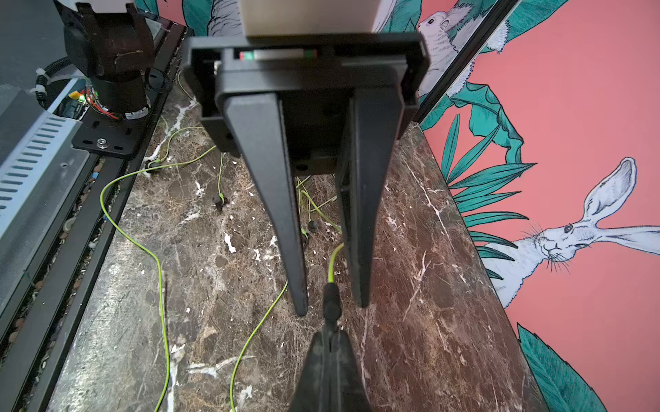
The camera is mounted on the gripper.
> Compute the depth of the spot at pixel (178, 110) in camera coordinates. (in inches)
Somewhere near 17.0 in.
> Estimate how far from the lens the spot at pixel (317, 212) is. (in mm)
439 mm, roughly.
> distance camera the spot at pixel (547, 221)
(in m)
Around 0.485 m.
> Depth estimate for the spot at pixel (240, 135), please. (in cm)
It's about 8.5 cm away.
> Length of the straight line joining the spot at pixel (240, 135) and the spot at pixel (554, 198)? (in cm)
They're about 63.8 cm apart.
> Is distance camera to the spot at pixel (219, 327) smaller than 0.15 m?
No
